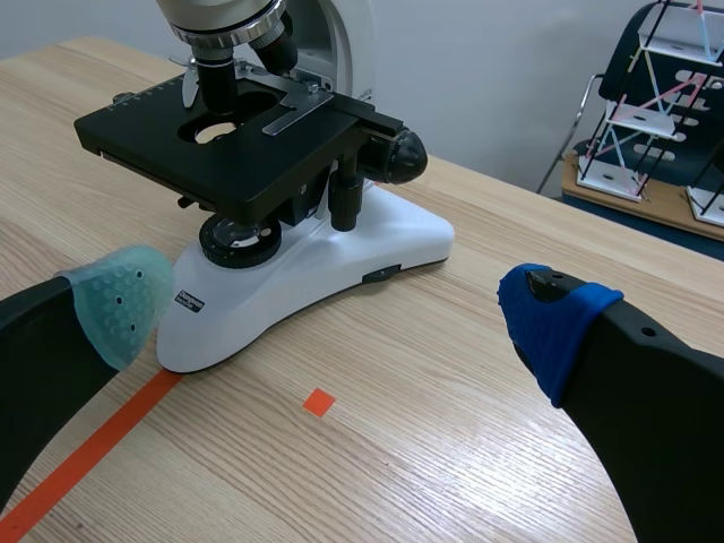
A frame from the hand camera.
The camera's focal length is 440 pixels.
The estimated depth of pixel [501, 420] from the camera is 35.7 cm.
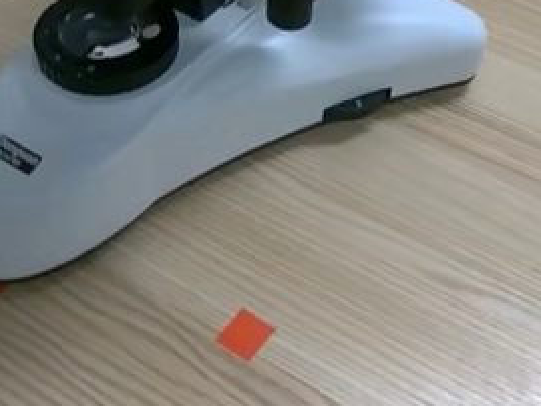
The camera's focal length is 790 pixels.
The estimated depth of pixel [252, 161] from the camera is 42.5 cm.
